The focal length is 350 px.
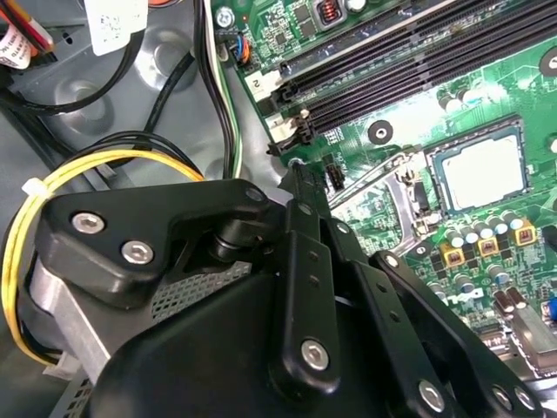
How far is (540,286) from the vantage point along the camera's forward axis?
0.205 m

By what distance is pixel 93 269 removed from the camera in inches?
2.60

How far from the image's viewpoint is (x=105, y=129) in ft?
0.598

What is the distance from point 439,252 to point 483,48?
0.355 ft

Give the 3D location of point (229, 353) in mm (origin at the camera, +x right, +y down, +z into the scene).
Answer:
(-9, 27, 63)

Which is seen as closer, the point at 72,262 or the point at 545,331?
the point at 72,262

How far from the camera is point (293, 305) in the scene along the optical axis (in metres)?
0.073

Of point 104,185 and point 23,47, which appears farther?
point 104,185

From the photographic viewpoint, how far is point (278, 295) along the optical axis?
8.0 cm

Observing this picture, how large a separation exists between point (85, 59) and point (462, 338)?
0.191 metres

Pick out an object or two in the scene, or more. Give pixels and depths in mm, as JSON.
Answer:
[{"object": "motherboard", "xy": [419, 104], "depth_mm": 156}, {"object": "cpu", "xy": [480, 171], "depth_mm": 163}]

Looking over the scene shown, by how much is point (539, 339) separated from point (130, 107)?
257mm

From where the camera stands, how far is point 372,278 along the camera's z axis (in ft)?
0.324

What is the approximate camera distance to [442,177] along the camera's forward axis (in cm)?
16.8

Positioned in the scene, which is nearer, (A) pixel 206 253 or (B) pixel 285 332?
(B) pixel 285 332

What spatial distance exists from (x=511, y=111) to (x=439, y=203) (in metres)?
0.053

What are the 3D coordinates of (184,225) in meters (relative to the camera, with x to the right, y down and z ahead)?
(-0.024, 0.005, 0.090)

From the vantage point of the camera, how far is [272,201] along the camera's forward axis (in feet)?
0.409
